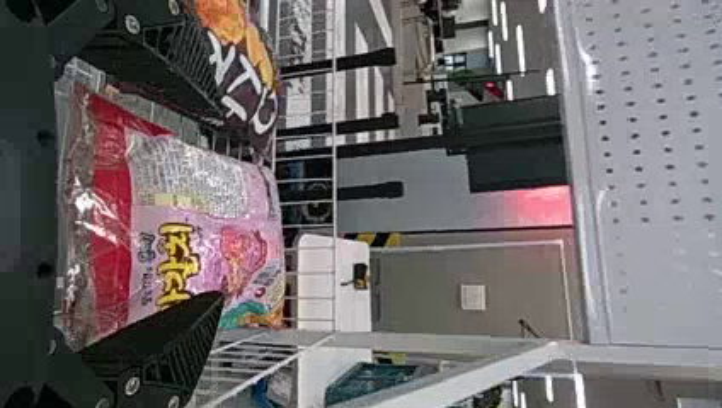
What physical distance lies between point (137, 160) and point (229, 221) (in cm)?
8.1

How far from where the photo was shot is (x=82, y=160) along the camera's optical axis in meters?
0.203

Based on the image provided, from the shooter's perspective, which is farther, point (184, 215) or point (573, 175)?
point (573, 175)

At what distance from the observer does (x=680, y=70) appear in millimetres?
348

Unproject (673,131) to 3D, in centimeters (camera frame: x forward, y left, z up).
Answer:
(34.0, -28.4, 6.6)

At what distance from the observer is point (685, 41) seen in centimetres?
35.2

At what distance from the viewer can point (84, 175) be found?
201 mm

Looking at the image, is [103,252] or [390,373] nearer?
[103,252]

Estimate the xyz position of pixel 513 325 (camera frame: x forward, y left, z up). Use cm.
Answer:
(182.7, -72.9, -61.3)

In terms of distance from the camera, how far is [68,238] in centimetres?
19.0

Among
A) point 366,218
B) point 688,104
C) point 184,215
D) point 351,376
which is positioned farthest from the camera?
point 366,218

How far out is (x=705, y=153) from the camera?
0.330 meters

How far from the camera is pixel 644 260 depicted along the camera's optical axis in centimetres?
32.9

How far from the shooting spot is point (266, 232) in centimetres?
33.9

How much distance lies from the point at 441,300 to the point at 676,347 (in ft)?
5.506

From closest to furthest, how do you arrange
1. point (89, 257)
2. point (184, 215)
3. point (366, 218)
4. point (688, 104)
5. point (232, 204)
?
1. point (89, 257)
2. point (184, 215)
3. point (232, 204)
4. point (688, 104)
5. point (366, 218)

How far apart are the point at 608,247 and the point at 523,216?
1.466m

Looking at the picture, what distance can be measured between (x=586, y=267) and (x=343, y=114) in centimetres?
355.7

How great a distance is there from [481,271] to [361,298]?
0.930m

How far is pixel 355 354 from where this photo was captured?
1128mm

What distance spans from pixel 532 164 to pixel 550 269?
788 millimetres

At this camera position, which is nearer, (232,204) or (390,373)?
(232,204)

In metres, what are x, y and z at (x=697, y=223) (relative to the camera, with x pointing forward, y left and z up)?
(0.324, -0.292, -0.019)
